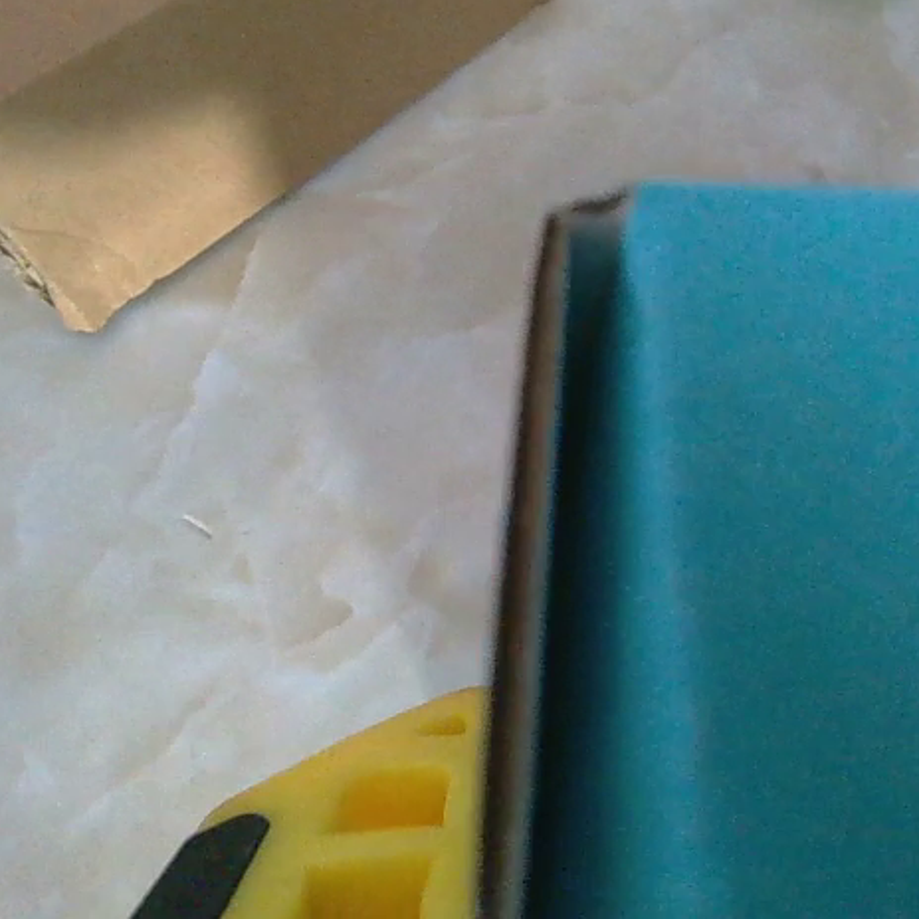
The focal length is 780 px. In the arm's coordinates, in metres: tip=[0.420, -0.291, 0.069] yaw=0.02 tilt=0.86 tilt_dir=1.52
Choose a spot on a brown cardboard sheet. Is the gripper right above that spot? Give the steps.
Brown cardboard sheet: at (187, 107)
Where the gripper would land: (494, 751)
Gap right in the image ≈ -0.061 m
Gap up in the image ≈ 0.112 m
Image right, in the arm's axes = (cos(yaw), sin(yaw)) = (cos(0.02), sin(0.02)) = (1.000, 0.020)
Image up, in the arm's axes = (-sin(yaw), cos(yaw)) = (-0.020, 1.000)
Move = gap right · image right + gap up · image up = -0.061 · (1.000, 0.020) + 0.112 · (-0.020, 1.000) = (-0.063, 0.111) m
New position = tip + move = (0.420, -0.291) + (-0.063, 0.111) = (0.357, -0.180) m
Length of the move = √((-0.063)² + 0.111²) = 0.128 m
Lined up (within 0.02 m)? 0.128 ≥ 0.02, so no
